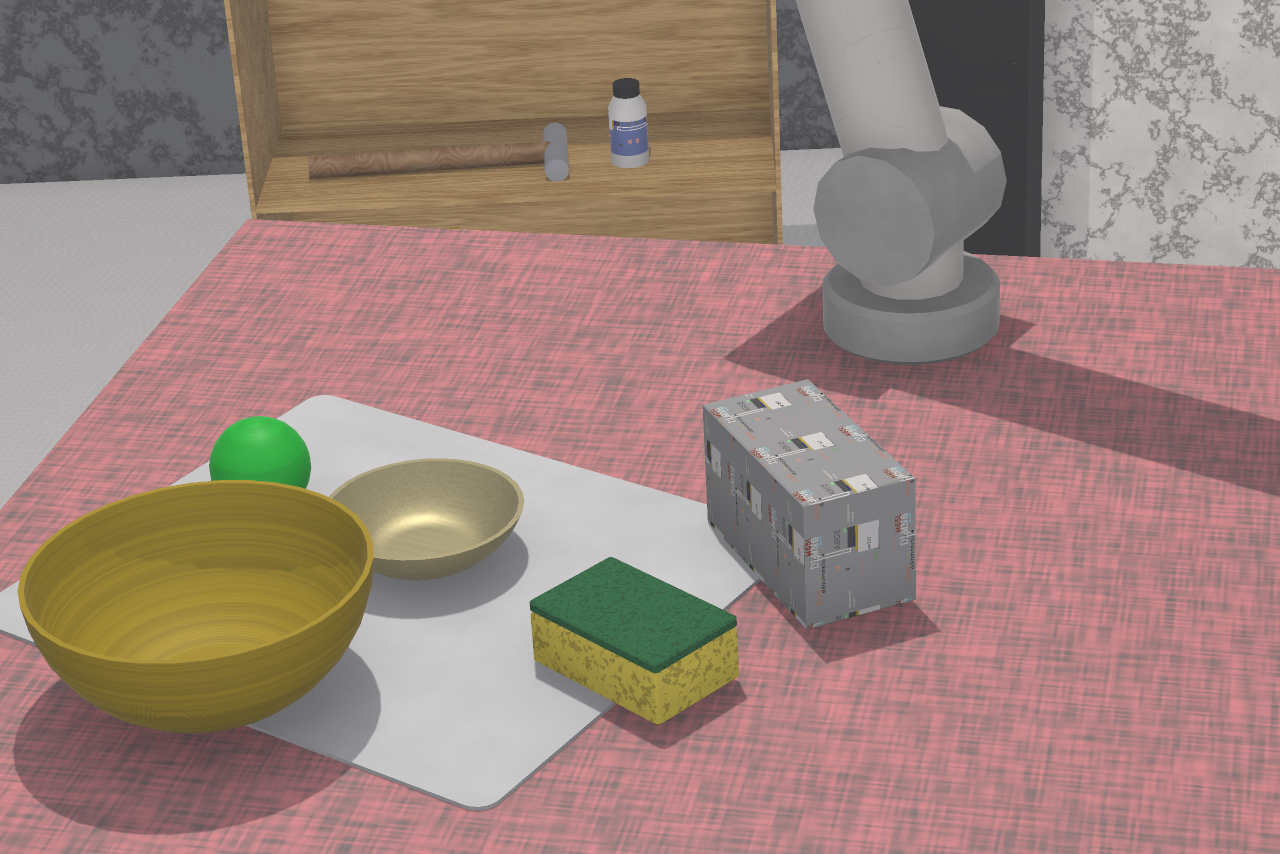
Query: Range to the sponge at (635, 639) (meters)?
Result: Close to 1.36m.
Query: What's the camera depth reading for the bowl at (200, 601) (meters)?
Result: It's about 1.45m away.
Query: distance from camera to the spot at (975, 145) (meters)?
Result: Depth: 1.68m.
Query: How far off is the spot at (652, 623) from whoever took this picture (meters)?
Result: Estimated at 1.37m.
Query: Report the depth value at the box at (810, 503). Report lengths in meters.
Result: I'd say 1.40m.
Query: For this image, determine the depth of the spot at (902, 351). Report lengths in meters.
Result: The depth is 1.68m.
